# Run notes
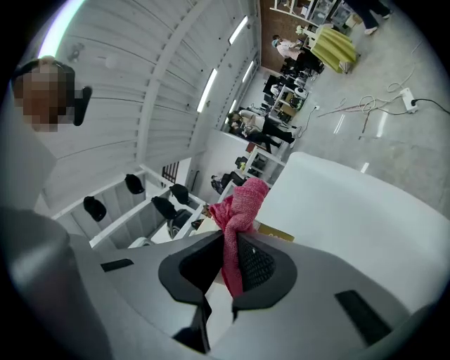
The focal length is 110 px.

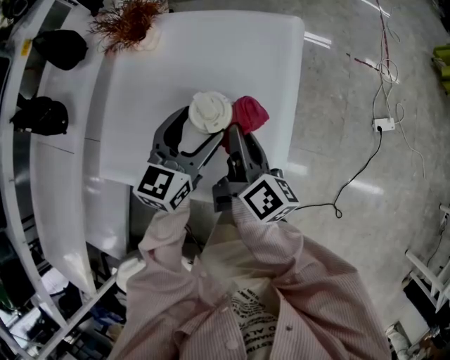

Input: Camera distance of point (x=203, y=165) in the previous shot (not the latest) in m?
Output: 4.99 m
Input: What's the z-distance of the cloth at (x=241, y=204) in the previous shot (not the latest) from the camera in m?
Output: 0.11 m
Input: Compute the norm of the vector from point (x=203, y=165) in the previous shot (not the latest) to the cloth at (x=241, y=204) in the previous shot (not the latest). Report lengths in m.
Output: 5.11 m
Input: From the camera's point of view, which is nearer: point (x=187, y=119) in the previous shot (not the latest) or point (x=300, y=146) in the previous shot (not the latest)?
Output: point (x=300, y=146) in the previous shot (not the latest)
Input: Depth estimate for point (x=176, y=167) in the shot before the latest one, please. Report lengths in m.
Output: 4.19 m
